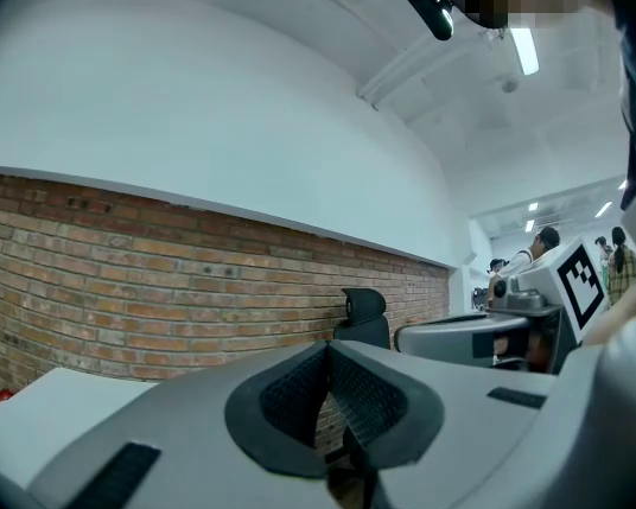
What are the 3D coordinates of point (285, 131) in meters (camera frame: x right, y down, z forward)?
(-0.161, -0.599, 0.762)

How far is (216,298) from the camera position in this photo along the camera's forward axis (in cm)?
63.8

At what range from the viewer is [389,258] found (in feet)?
4.285

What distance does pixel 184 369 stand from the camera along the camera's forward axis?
51.6cm

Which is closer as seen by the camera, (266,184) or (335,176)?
(266,184)

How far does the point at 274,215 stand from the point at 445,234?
2.009 metres

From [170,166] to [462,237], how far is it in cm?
284.6

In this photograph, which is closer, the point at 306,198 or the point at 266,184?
the point at 266,184

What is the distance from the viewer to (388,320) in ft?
3.918

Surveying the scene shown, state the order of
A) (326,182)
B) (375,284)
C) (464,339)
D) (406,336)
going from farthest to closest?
(375,284) → (326,182) → (406,336) → (464,339)

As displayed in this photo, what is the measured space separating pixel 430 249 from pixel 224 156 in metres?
1.668

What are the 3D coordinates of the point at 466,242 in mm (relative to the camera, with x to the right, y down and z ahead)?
(1950, -155, 1932)

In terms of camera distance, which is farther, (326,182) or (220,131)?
(326,182)

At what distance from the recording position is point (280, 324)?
2.519ft

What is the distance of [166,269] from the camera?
54.9 centimetres

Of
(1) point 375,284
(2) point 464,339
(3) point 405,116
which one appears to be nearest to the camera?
(2) point 464,339

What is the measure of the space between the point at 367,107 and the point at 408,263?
1441mm

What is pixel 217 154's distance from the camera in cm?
57.6

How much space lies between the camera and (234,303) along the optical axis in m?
0.675

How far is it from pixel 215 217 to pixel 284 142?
0.460m

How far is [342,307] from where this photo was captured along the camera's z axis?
3.210ft

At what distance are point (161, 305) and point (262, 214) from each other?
510 millimetres

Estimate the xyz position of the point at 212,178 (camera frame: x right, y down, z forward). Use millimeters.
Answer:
(-375, -270, 560)
